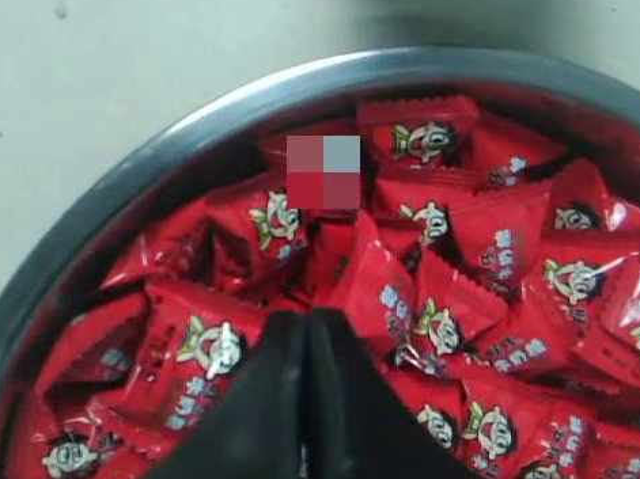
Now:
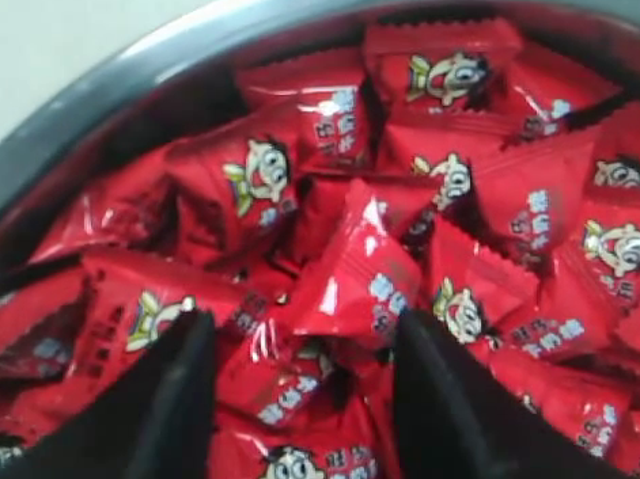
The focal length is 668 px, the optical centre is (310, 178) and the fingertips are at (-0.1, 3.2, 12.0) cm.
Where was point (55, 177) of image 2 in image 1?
[121, 220]
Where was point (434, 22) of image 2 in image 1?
[410, 99]
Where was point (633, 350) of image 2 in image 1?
[590, 366]
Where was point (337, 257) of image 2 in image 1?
[354, 274]
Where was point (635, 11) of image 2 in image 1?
[570, 89]
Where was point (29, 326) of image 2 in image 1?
[101, 337]
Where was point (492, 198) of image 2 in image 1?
[465, 236]
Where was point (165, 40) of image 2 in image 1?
[204, 115]
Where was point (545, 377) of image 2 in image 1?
[515, 390]
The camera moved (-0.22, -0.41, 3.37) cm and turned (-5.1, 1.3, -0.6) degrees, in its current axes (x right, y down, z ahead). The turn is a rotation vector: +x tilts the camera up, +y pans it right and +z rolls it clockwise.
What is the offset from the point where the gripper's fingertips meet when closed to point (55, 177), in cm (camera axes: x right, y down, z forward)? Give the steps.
In image 1: (121, 220)
Lens distortion: small
Without the rotation = (121, 220) rotated by (5.1, -1.3, 0.6) degrees = (105, 158)
Parallax in x = 105 - 55 = 50 px
Pixels from centre = 105 - 310 = -205 px
Depth = (focal length * move right - pixels from centre * move ahead) / parallax = (668 * (-0.22) - (-205) * 3.37) / 50 = (-146.96 - (-690.85)) / 50 = 543.89 / 50 = 10.9 cm
Right of the camera = (x - centre x) * depth / focal length = (55 - 310) * 10.9 / 668 = -4.2 cm
Down from the camera = (y - centre y) * depth / focal length = (177 - 178) * 10.9 / 668 = 0.0 cm
Offset = (right, down, depth) - fingertips = (-4.2, 0.0, 10.9) - (-0.1, 3.2, 12.0) = (-4.1, -3.2, -1.1) cm
If I closed now, would that point be between the fingertips? no
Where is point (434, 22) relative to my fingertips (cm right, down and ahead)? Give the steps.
In image 1: (410, 99)
Lens distortion: small
Without the rotation = (410, 99) rotated by (5.1, -1.3, 0.6) degrees = (397, 39)
Parallax in x = 397 - 434 = -37 px
Pixels from centre = 397 - 310 = 87 px
Depth = (focal length * move right - pixels from centre * move ahead) / parallax = (668 * (-0.22) - 87 * 3.37) / (-37) = (-146.96 - 293.19) / (-37) = -440.15 / (-37) = 11.9 cm
Right of the camera = (x - centre x) * depth / focal length = (434 - 310) * 11.9 / 668 = 2.2 cm
Down from the camera = (y - centre y) * depth / focal length = (22 - 178) * 11.9 / 668 = -2.8 cm
Offset = (right, down, depth) - fingertips = (2.2, -2.8, 11.9) - (-0.1, 3.2, 12.0) = (2.3, -6.0, -0.1) cm
If I closed now, would that point be between the fingertips? no
